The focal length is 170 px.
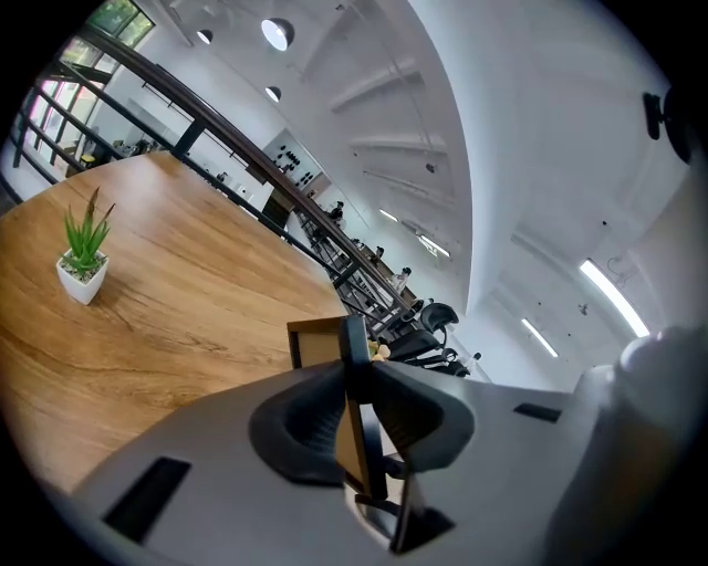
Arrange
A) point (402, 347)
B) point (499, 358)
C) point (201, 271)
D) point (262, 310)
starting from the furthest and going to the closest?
1. point (499, 358)
2. point (402, 347)
3. point (262, 310)
4. point (201, 271)

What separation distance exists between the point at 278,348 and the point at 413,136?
3.948 m

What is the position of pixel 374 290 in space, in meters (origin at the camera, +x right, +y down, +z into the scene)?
(0.334, 0.139, 2.726)

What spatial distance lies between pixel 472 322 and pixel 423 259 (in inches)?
97.65

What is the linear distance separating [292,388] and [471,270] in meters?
2.999

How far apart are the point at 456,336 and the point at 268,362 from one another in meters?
5.377

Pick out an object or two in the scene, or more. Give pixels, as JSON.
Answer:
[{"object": "white pot", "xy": [83, 260]}]

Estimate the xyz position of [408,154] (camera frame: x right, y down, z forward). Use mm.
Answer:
(1214, -2847, 3090)

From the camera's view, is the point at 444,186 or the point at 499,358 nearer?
the point at 444,186

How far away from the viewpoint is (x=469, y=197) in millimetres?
1294

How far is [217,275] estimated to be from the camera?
29.2 cm

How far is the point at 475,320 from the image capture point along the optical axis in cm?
422.2

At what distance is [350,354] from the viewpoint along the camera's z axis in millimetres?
100

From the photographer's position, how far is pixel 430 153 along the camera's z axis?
2.557m

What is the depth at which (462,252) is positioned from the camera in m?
2.186

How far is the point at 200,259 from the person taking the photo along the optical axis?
27.4 centimetres

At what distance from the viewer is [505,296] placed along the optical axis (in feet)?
12.123

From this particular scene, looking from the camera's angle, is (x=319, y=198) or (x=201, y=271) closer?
(x=201, y=271)
